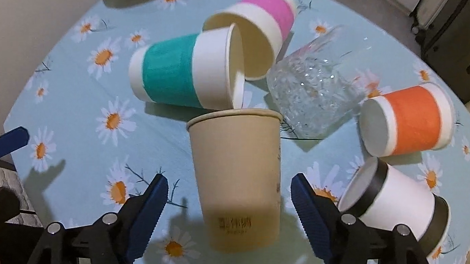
To crop this photo so the teal-banded cup at (193, 70) stays in but the orange-banded cup at (384, 127) is cut off, which side should I trim from, left or right? -> right
After img = np.fliplr(img), which side of the plain beige paper cup at (236, 157) is the orange-banded cup at (384, 127) on, left or right? -> left
